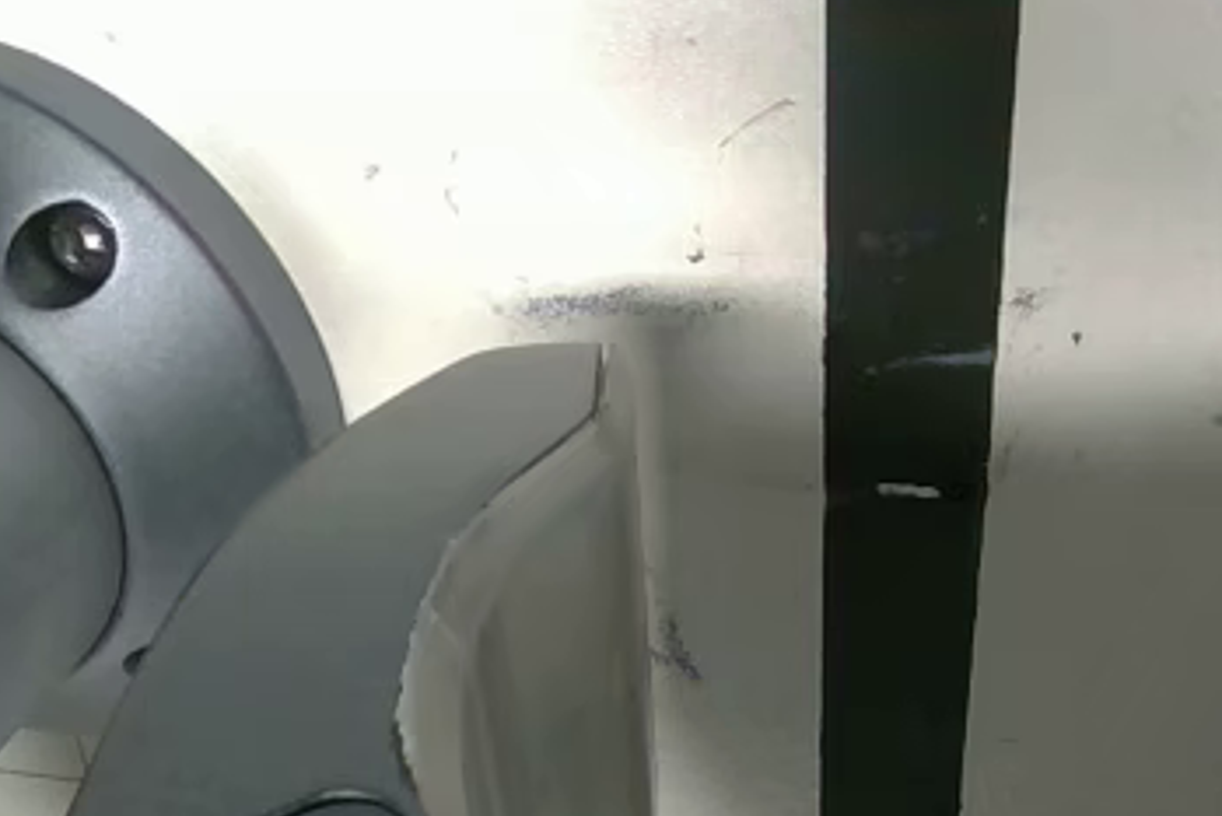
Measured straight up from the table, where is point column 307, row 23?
It's 0 inches up.
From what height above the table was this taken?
The camera is at 6 inches.
